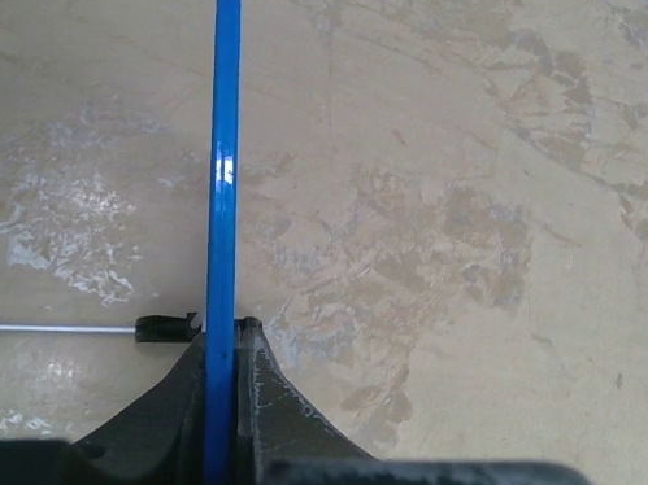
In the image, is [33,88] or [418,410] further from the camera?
[418,410]

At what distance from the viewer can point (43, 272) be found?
302mm

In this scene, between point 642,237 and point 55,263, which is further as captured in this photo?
point 642,237

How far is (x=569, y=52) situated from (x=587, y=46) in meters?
0.021

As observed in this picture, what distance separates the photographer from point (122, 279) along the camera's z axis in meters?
0.317

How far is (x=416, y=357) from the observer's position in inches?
14.70

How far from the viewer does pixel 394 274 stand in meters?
0.379

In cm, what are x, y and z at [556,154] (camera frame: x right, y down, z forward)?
(17.6, -6.7, 44.8)

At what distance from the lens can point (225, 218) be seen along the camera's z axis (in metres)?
0.127

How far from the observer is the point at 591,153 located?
46.1cm

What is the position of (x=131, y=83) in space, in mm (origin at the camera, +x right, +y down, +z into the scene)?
(-122, -101, 341)

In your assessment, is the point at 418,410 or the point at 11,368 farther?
the point at 418,410

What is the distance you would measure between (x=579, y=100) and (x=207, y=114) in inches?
11.87

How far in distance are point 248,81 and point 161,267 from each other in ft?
0.455

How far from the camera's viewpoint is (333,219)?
37.1cm

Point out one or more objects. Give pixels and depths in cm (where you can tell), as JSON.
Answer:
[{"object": "thin wire leg", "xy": [48, 330]}, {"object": "whiteboard", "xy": [225, 152], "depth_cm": 13.2}]

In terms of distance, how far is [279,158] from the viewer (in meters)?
0.367

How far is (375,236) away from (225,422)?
0.284 m
